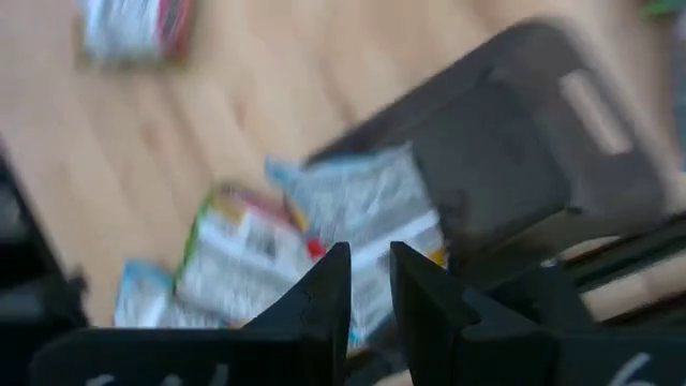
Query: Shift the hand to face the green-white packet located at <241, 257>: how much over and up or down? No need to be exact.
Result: Left by 9 centimeters, then down by 9 centimeters
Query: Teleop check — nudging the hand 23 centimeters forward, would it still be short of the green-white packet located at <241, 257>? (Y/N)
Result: N
